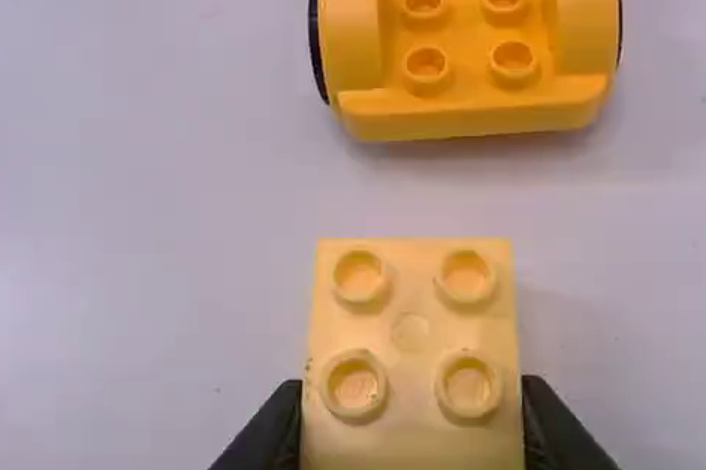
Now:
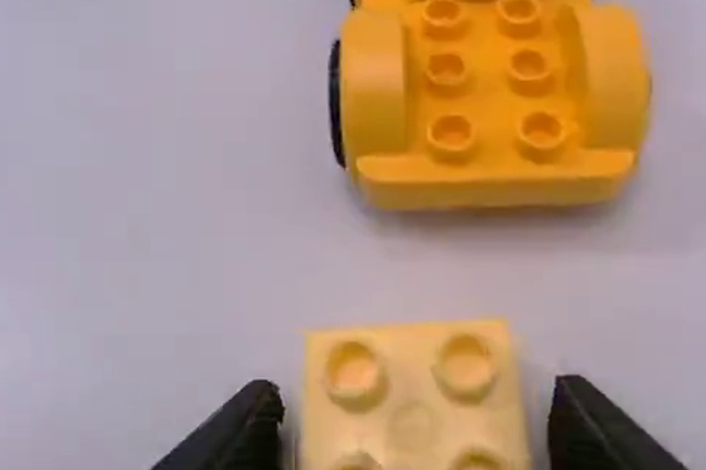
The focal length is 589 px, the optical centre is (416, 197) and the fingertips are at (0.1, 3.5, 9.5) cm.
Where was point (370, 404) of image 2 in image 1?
[374, 308]
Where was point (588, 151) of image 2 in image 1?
[561, 79]
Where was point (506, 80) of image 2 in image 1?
[481, 12]
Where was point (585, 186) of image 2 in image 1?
[557, 112]
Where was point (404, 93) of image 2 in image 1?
[379, 28]
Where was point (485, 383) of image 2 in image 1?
[482, 296]
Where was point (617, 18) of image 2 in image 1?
out of view
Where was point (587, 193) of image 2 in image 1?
[560, 120]
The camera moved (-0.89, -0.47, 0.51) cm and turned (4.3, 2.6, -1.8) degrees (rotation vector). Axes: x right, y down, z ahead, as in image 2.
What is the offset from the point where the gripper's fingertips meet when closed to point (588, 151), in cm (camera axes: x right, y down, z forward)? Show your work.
Match in image 1: (561, 79)
Lens distortion: small
Corrected for the turn = (561, 79) rotated by (-4.3, -2.6, 1.8) degrees = (534, 129)
Shift in x = 534 - 588 = -54 px
Pixels from centre = 534 - 416 = 118 px
Depth = (focal length * move right - pixels from centre * move ahead) / shift = (589 * (-0.89) - 118 * 0.51) / (-54) = (-524.21 - 60.18) / (-54) = -584.39 / (-54) = 10.8 cm
Right of the camera = (x - centre x) * depth / focal length = (588 - 416) * 10.8 / 589 = 3.2 cm
Down from the camera = (y - centre y) * depth / focal length = (151 - 197) * 10.8 / 589 = -0.8 cm
Offset = (right, down, depth) - fingertips = (3.2, -0.8, 10.8) - (0.1, 3.5, 9.5) = (3.1, -4.3, 1.3) cm
Would closing now pinch that exact spot? no
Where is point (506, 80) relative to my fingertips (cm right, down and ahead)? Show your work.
Match in image 1: (481, 12)
Lens distortion: small
Corrected for the turn = (481, 12) rotated by (-4.3, -2.6, 1.8) degrees = (458, 62)
Shift in x = 458 - 506 = -48 px
Pixels from centre = 458 - 416 = 42 px
Depth = (focal length * move right - pixels from centre * move ahead) / shift = (589 * (-0.89) - 42 * 0.51) / (-48) = (-524.21 - 21.42) / (-48) = -545.63 / (-48) = 11.4 cm
Right of the camera = (x - centre x) * depth / focal length = (506 - 416) * 11.4 / 589 = 1.7 cm
Down from the camera = (y - centre y) * depth / focal length = (80 - 197) * 11.4 / 589 = -2.3 cm
Offset = (right, down, depth) - fingertips = (1.7, -2.3, 11.4) - (0.1, 3.5, 9.5) = (1.6, -5.8, 1.9) cm
Would closing now pinch that exact spot? no
